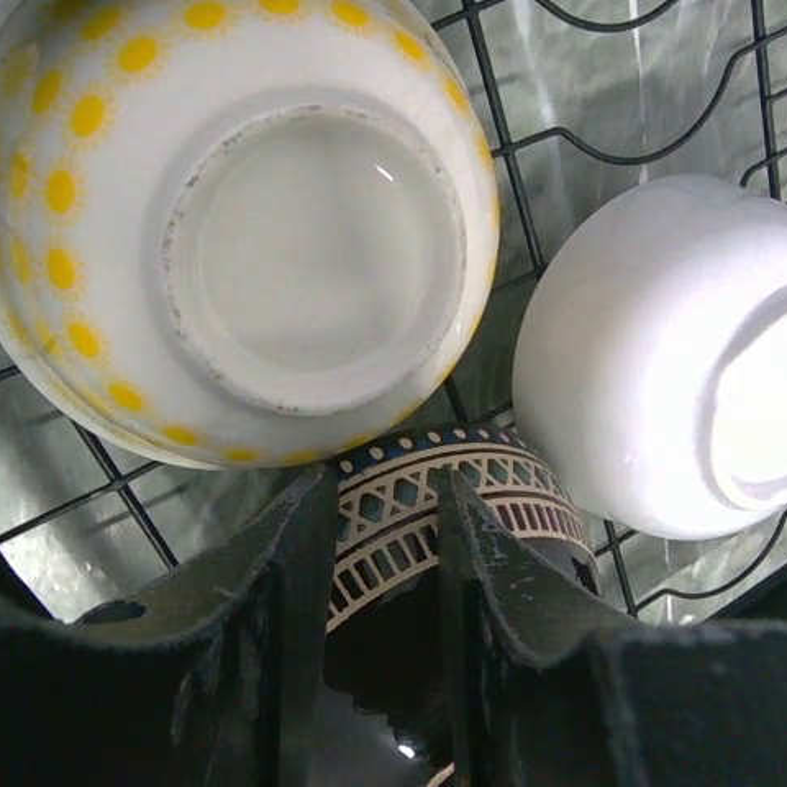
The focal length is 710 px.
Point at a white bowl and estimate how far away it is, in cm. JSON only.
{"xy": [699, 369], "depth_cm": 17.3}
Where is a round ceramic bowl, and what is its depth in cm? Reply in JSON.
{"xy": [230, 197], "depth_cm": 11.3}
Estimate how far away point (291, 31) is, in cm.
10.9
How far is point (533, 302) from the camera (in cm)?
20.0
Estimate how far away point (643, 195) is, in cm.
19.3
